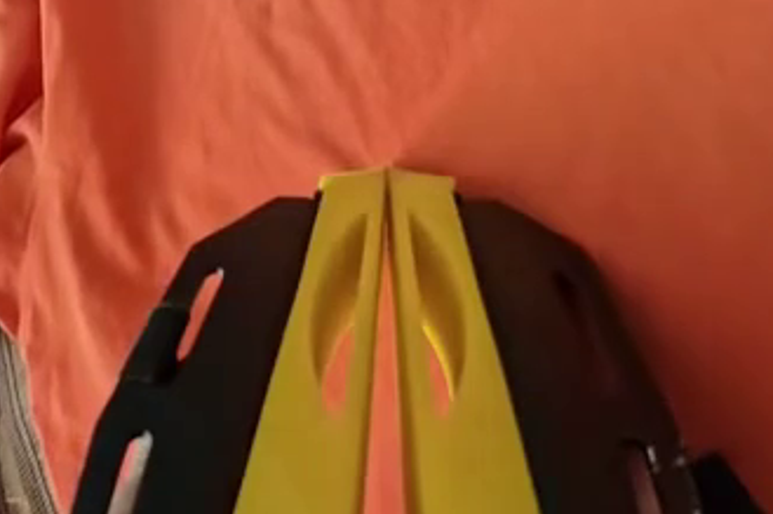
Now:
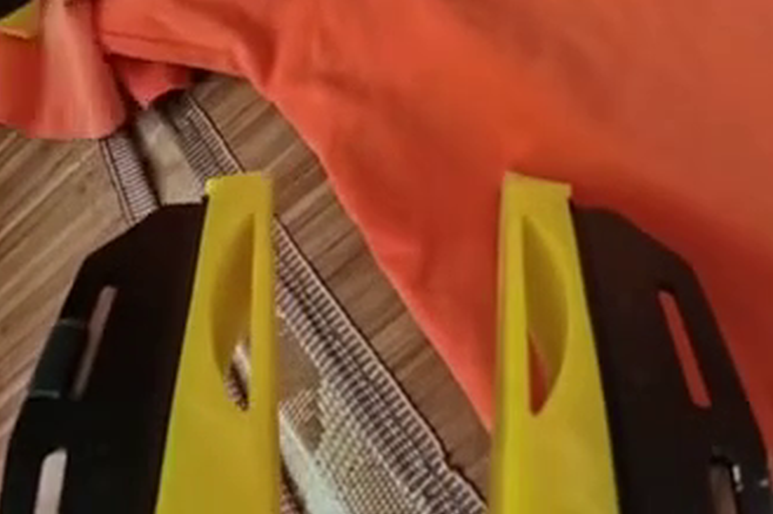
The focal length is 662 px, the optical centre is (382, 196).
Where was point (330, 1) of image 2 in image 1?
[40, 280]
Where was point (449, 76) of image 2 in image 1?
[100, 380]
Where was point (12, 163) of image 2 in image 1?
out of view
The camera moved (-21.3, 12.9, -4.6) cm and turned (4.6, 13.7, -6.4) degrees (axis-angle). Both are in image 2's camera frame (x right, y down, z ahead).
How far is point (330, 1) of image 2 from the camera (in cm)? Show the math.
Same point in image 1: (40, 280)
Lens distortion: too large to triangulate
Depth by eye: about 29.1 cm
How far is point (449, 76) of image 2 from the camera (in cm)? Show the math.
Same point in image 1: (100, 380)
Lens distortion: too large to triangulate
Depth by eye: about 26.3 cm
